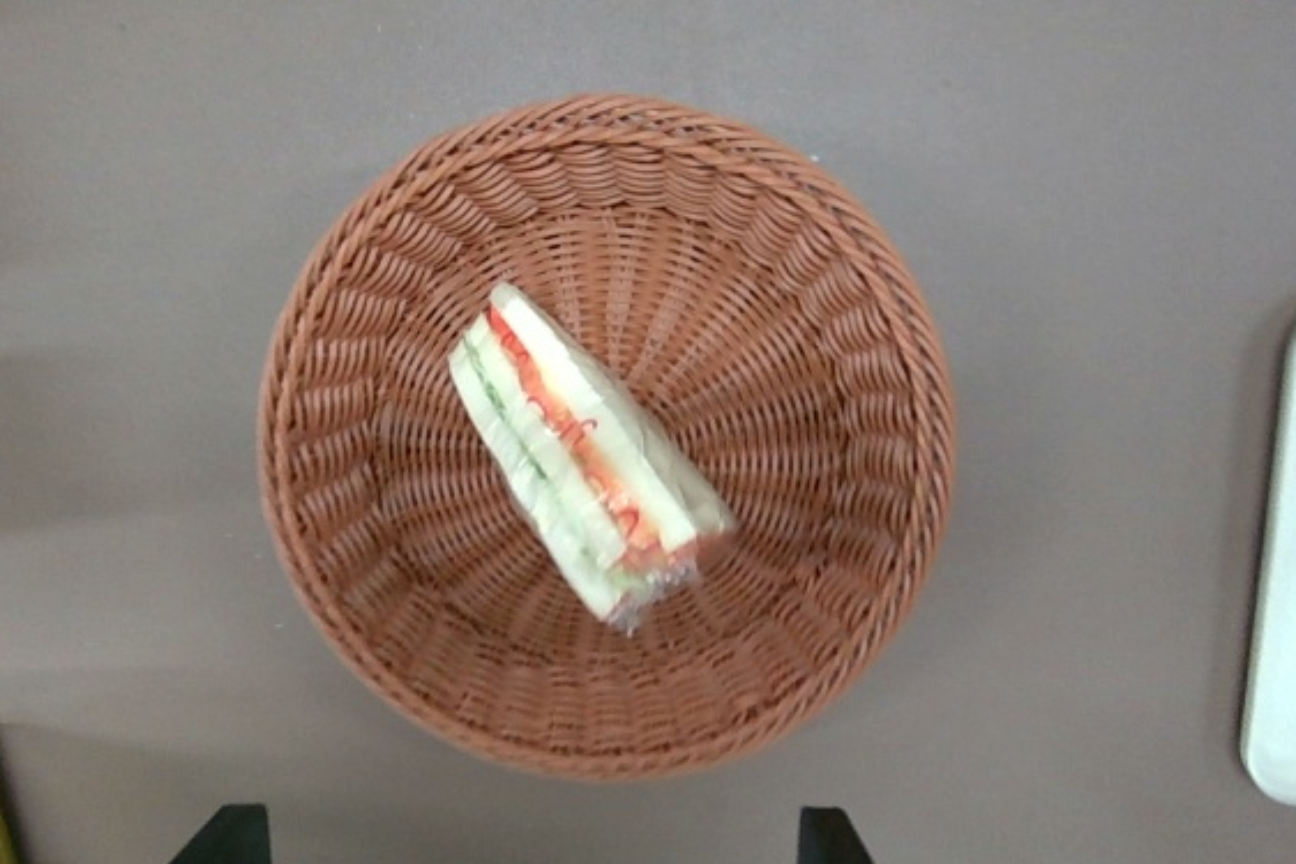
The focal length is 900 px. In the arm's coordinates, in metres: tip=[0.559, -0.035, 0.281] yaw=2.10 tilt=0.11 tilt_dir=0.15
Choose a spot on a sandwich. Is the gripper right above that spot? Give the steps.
Sandwich: at (584, 482)
Spot straight below the gripper: (589, 562)
Error right in the picture ≈ -0.002 m
Error up in the picture ≈ 0.026 m
Picture right, in the arm's axes = (cos(yaw), sin(yaw)) = (cos(2.10), sin(2.10)) = (-0.505, 0.863)
Picture up, in the arm's axes = (-sin(yaw), cos(yaw)) = (-0.863, -0.505)
Move = error right * picture right + error up * picture up = -0.002 * (-0.505, 0.863) + 0.026 * (-0.863, -0.505) = (-0.021, -0.015) m
Target = tip + move = (0.559, -0.035) + (-0.021, -0.015) = (0.538, -0.050) m
Length of the move = sqrt((-0.021)^2 + (-0.015)^2) = 0.026 m
Lined up (within 0.02 m)? 0.026 >= 0.02, so no
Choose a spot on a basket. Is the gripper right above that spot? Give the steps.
Basket: at (360, 567)
Spot straight below the gripper: (589, 562)
Error right in the picture ≈ -0.112 m
Error up in the picture ≈ -0.031 m
Picture right, in the arm's axes = (cos(yaw), sin(yaw)) = (cos(2.10), sin(2.10)) = (-0.505, 0.863)
Picture up, in the arm's axes = (-sin(yaw), cos(yaw)) = (-0.863, -0.505)
Move = error right * picture right + error up * picture up = -0.112 * (-0.505, 0.863) + (-0.031) * (-0.863, -0.505) = (0.083, -0.081) m
Target = tip + move = (0.559, -0.035) + (0.083, -0.081) = (0.642, -0.116) m
Length of the move = sqrt(0.083^2 + (-0.081)^2) = 0.116 m
Lined up (within 0.02 m)? 0.116 >= 0.02, so no
